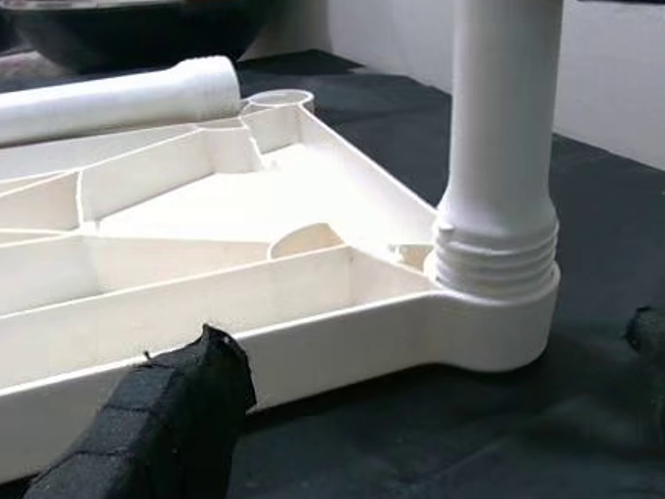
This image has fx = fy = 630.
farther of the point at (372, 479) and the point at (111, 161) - The point at (111, 161).
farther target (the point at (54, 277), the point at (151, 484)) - The point at (54, 277).
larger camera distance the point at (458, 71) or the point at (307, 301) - The point at (307, 301).
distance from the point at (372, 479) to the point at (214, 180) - 28.9 cm.
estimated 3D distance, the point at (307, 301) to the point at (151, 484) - 19.5 cm.
